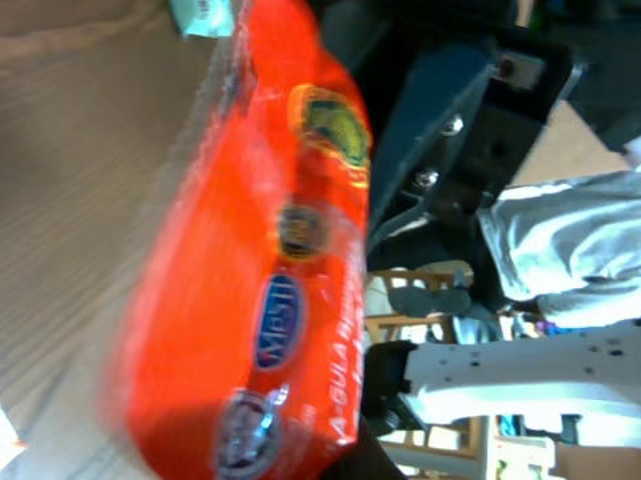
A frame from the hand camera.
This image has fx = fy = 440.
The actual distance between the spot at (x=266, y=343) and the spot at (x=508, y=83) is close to 124mm.
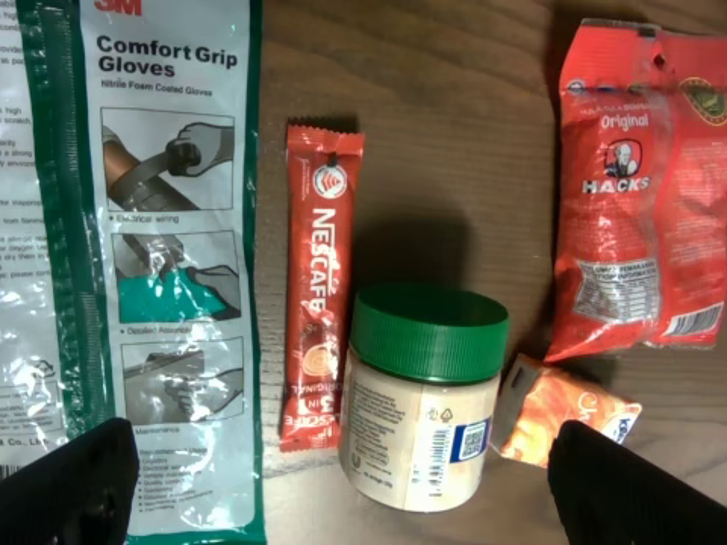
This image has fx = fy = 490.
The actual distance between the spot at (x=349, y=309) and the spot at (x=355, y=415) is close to 50mm.
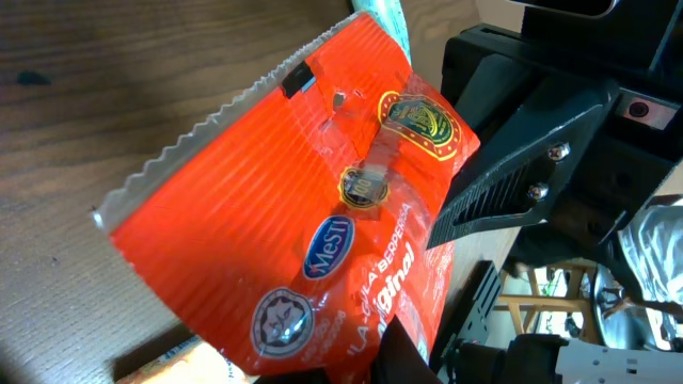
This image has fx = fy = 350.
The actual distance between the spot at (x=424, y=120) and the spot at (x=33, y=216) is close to 247mm.
